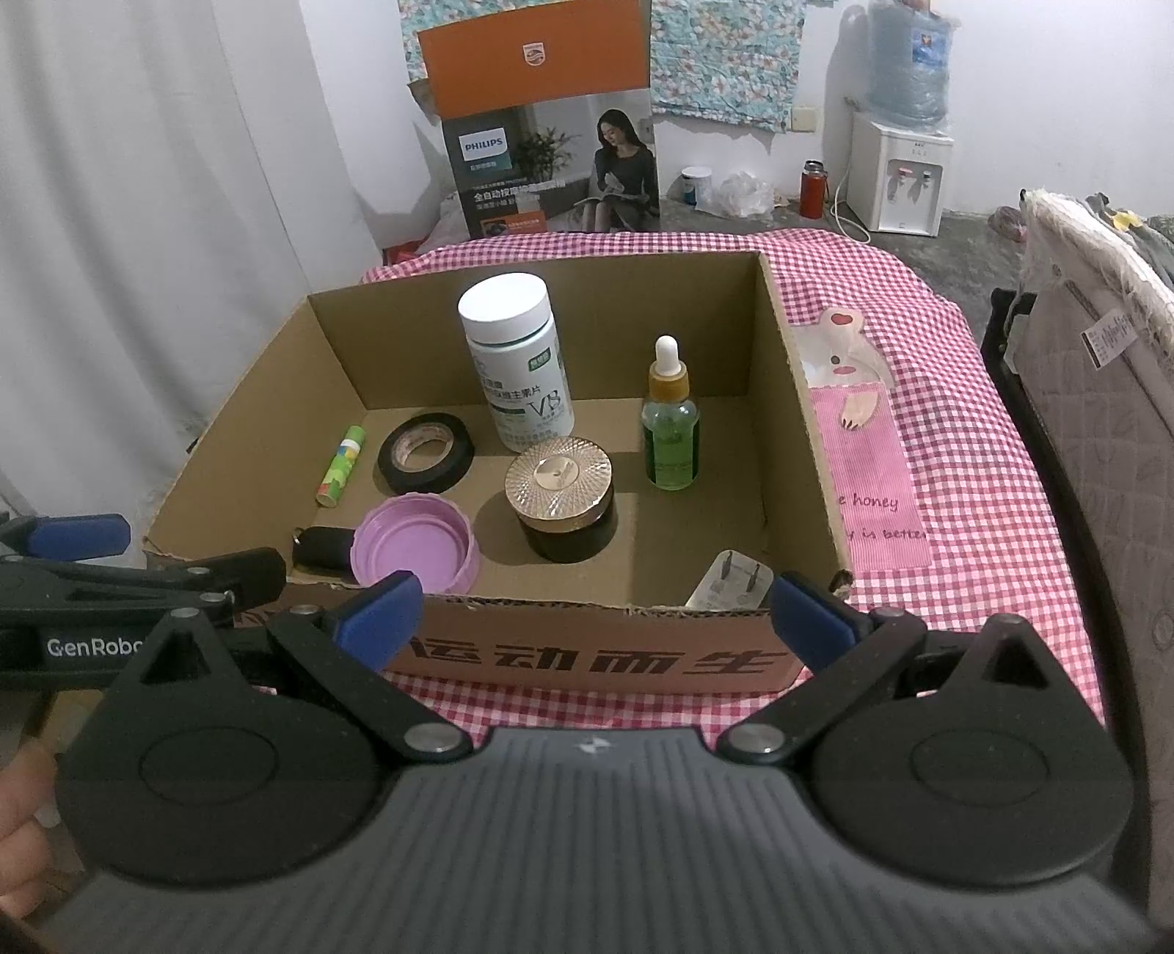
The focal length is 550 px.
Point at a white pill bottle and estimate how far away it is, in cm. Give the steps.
Pixel: (518, 360)
Opposite edges: (476, 373), (560, 348)
Apparent span = √((560 - 476)² + (373 - 348)²) = 88 px
Physical span ≈ 5.2 cm
Distance from the camera = focal length · physical span / apparent span = 550 · 5.2 / 88 = 32.5 cm
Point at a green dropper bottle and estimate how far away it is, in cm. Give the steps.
Pixel: (670, 434)
Opposite edges: (641, 413), (699, 413)
Apparent span = 699 - 641 = 58 px
Physical span ≈ 3.2 cm
Distance from the camera = focal length · physical span / apparent span = 550 · 3.2 / 58 = 30.3 cm
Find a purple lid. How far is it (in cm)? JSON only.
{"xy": [413, 544], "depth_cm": 32.1}
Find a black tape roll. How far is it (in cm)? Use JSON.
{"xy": [426, 452], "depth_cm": 37.4}
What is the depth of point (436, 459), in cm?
36.8
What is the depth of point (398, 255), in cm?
129.3
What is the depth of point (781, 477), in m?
0.25
